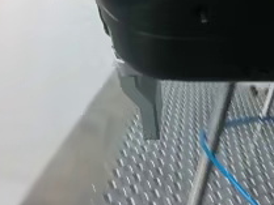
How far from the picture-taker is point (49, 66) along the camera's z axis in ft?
4.244

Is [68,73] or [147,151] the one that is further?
[68,73]

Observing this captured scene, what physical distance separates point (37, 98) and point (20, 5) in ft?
0.960

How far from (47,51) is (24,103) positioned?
0.202 meters

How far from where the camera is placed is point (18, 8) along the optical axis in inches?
48.64

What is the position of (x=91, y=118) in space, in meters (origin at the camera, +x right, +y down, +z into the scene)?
(-0.054, 0.019, 0.489)

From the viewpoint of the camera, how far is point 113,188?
1.186 feet

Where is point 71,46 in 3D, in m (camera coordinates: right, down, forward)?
(-0.196, -0.171, 1.260)

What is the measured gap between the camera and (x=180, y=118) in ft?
1.773

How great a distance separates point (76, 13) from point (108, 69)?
0.623 feet

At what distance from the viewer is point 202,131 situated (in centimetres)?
51.4

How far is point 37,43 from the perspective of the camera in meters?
1.270

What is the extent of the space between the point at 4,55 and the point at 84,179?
1.021 metres

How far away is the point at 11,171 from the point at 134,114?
1053 millimetres

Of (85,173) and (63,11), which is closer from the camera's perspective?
(85,173)

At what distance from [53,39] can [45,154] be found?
407 mm

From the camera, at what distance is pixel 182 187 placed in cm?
38.2

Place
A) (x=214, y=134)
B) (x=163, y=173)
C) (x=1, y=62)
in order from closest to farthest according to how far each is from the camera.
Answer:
(x=214, y=134) → (x=163, y=173) → (x=1, y=62)

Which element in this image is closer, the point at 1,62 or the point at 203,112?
the point at 203,112

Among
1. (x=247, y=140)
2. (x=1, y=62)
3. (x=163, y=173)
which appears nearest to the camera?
(x=163, y=173)

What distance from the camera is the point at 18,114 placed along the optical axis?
1.373 meters

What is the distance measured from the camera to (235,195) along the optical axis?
38.6 centimetres

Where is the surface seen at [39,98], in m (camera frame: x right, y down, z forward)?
(-0.308, -0.012, 1.343)
